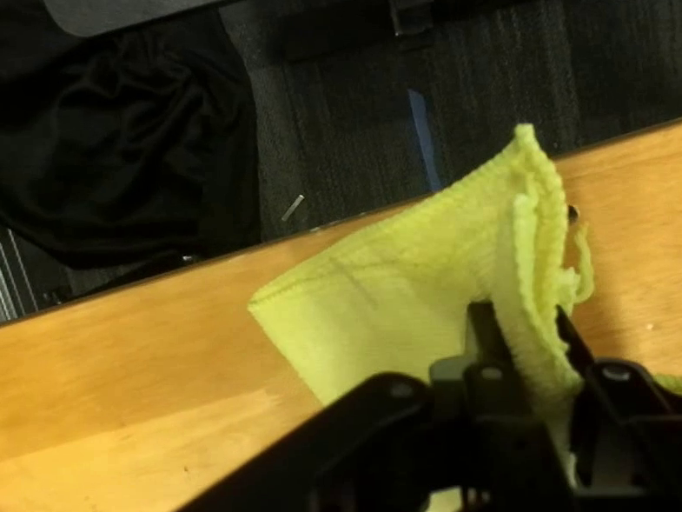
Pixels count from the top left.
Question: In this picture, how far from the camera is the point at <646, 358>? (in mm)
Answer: 295 mm.

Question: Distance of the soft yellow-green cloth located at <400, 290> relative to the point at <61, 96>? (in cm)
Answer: 106.8 cm.

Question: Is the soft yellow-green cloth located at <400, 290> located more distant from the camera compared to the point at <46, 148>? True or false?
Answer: False.

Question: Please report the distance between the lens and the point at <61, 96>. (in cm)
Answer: 111.0 cm.

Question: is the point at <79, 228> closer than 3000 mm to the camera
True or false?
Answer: True.

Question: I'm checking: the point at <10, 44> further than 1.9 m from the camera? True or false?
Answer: False.

